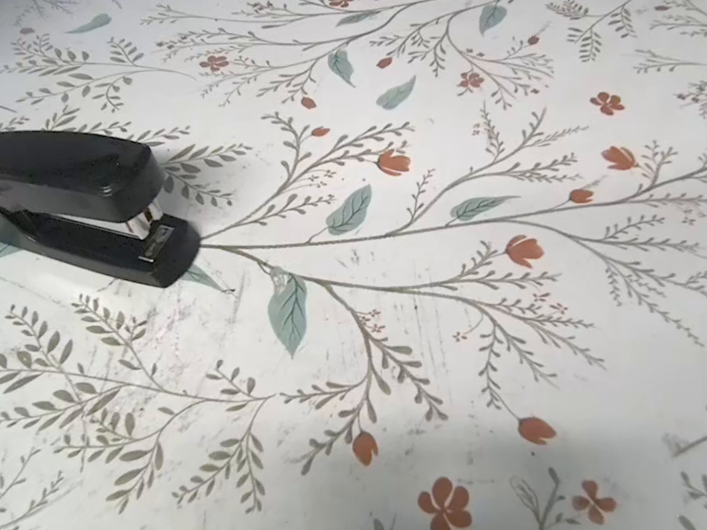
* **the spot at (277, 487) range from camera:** 17.4 centimeters.
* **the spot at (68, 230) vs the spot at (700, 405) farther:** The spot at (68, 230).
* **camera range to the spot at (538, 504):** 16.6 centimeters.
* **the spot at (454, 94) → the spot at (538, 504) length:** 20.3 centimeters.
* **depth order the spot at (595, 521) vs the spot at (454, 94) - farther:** The spot at (454, 94).
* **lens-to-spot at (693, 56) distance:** 31.1 centimeters.
